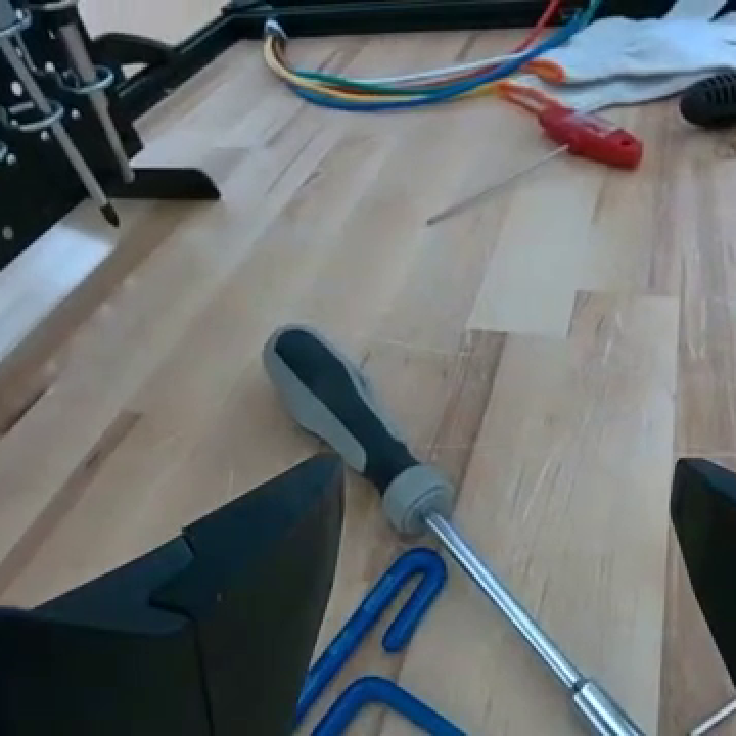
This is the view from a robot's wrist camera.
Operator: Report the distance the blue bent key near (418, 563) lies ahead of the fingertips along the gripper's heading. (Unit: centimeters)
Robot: 8.3 centimeters
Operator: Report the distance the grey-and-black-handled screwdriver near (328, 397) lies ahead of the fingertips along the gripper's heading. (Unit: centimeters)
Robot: 12.9 centimeters
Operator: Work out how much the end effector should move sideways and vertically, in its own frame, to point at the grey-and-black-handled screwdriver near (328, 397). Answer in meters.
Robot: 0.055 meters left, then 0.034 meters down
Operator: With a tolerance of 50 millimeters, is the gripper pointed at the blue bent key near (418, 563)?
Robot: No
